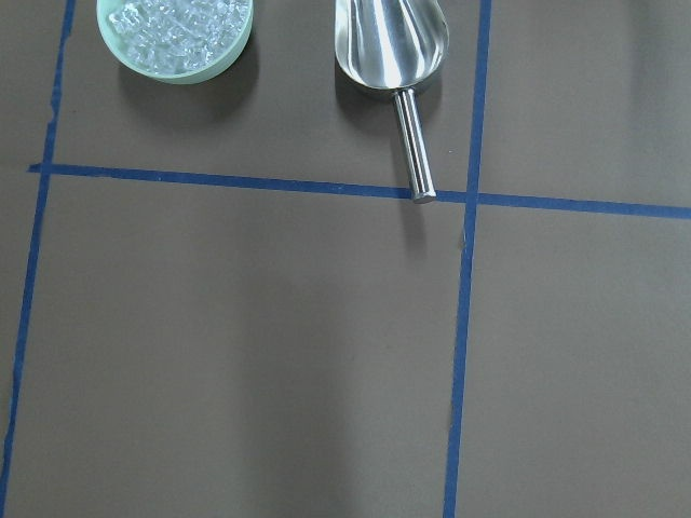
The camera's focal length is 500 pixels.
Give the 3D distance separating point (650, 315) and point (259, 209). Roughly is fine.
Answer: 355 mm
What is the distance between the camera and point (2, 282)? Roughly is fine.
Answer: 469 mm
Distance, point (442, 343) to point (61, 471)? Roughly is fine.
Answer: 363 mm
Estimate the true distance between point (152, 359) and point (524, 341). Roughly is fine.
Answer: 331 mm
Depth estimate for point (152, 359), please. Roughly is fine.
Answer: 454 mm
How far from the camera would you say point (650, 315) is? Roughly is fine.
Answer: 428 mm
